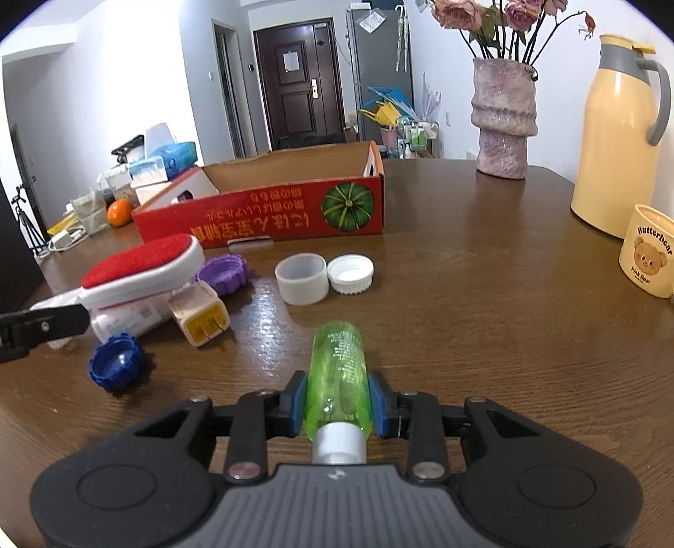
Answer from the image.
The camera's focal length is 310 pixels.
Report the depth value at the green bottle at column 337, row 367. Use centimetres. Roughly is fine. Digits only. 13
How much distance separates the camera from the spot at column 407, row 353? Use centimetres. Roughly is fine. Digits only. 21
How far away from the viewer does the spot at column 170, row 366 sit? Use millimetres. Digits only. 224
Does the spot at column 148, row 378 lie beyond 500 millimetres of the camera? no
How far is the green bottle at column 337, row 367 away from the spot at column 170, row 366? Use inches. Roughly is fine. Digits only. 7
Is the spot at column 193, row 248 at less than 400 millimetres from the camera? yes
